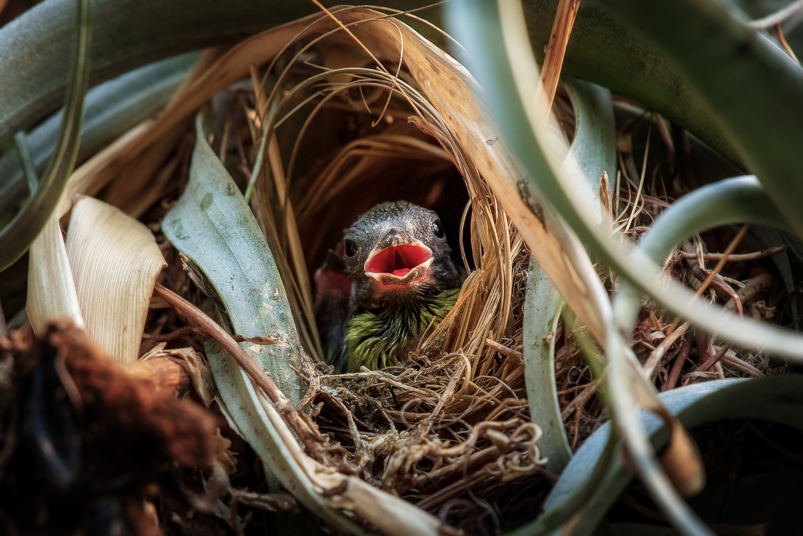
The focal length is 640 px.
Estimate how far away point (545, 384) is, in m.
0.136
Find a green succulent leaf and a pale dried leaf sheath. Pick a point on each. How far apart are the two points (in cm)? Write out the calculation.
Green succulent leaf: at (234, 261), depth ≈ 17.5 cm
Pale dried leaf sheath: at (111, 274), depth ≈ 16.3 cm
Offset across the image ≈ 2.8 cm
Depth offset = 17.5 - 16.3 = 1.2 cm
Distance = √(offset across the image² + depth offset²) = √(2.8² + 1.2²) = 3.0 cm
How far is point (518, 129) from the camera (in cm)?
10.1
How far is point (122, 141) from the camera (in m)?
0.228
